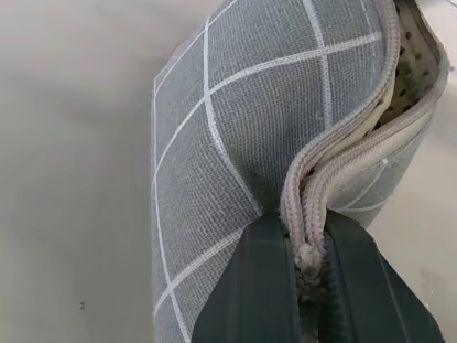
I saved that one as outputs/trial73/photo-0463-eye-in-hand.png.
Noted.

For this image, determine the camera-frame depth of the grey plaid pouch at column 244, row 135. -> Approximately 0.113 metres
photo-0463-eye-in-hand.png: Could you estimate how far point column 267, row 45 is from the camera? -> Approximately 0.122 metres
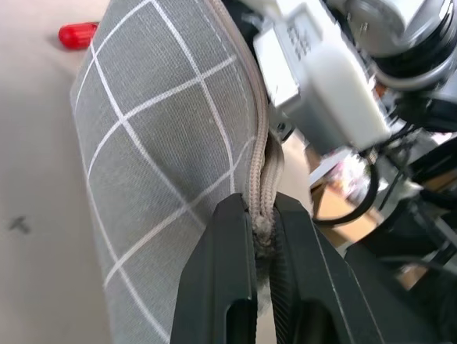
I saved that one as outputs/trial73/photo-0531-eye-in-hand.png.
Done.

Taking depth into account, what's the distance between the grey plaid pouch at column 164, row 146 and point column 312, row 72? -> Approximately 0.055 metres
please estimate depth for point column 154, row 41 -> Approximately 0.112 metres
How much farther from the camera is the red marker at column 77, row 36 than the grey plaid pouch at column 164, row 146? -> Approximately 0.134 metres
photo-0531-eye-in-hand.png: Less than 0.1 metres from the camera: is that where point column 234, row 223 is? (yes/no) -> Yes
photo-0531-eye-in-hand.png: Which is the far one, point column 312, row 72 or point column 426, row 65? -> Point column 426, row 65
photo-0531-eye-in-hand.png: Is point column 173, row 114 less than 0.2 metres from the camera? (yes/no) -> Yes
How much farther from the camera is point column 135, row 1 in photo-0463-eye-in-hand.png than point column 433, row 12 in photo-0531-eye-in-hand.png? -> 0.073 metres
